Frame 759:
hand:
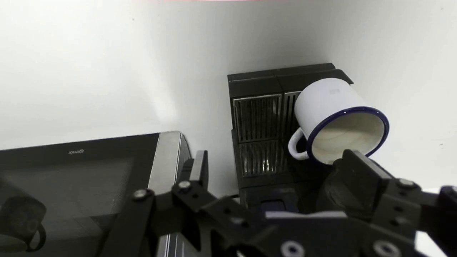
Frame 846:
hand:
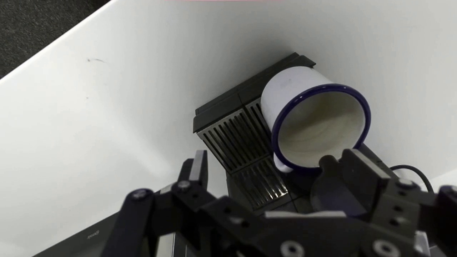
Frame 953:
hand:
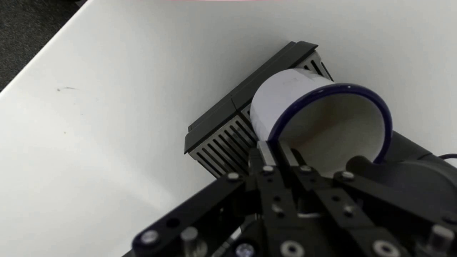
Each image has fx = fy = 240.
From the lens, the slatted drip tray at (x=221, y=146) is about 25.5 centimeters away.
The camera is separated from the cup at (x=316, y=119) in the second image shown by 28.1 centimeters.
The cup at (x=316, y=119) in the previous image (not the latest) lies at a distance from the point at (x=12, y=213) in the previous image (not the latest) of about 54.0 centimeters.
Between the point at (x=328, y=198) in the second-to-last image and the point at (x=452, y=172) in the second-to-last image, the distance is 48.2 centimeters.
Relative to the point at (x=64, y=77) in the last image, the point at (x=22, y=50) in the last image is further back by 79.4 centimeters.
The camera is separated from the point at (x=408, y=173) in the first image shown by 58.0 centimeters.
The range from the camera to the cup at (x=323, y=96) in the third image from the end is 29.2 centimeters.
